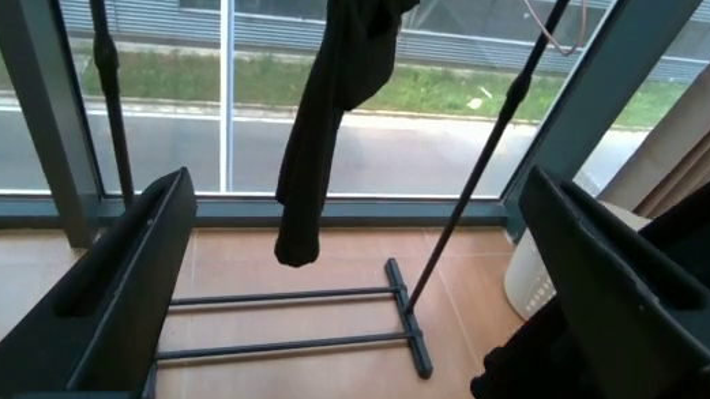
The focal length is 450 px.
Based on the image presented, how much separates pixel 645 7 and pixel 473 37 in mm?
431

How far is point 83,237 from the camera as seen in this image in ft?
4.319

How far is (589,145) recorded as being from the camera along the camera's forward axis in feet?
4.728

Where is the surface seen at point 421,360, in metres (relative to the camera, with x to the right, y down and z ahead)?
(0.186, 0.455, 1.269)

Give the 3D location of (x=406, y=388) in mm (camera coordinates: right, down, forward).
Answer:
(139, 518, 1222)

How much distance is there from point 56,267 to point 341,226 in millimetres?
932

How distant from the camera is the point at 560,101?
1537mm

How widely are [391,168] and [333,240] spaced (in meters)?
0.345

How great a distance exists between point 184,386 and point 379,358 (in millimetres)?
532

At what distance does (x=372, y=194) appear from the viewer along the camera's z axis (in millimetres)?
1746

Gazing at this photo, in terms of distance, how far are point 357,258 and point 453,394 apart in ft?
1.746

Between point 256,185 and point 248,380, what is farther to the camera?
point 256,185

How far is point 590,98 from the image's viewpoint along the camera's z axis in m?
1.416

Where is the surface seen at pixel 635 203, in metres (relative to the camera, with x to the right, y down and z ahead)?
(0.914, 0.014, 1.502)

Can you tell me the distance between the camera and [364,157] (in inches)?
63.01

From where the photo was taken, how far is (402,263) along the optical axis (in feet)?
5.213

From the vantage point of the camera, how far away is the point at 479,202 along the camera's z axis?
1.857m

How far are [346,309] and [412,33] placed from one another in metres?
0.846

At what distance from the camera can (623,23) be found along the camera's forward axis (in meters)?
1.271
